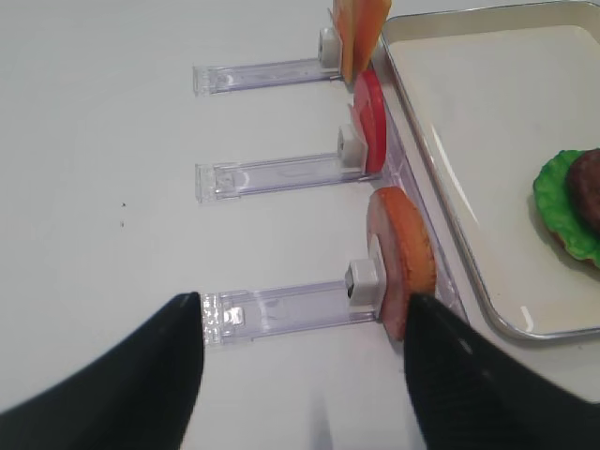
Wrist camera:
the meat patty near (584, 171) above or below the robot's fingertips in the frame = above
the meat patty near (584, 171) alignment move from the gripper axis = 8.4 inches to the right, then 1.3 inches down
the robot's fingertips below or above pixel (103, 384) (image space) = above
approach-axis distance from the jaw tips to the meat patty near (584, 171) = 9.0 inches
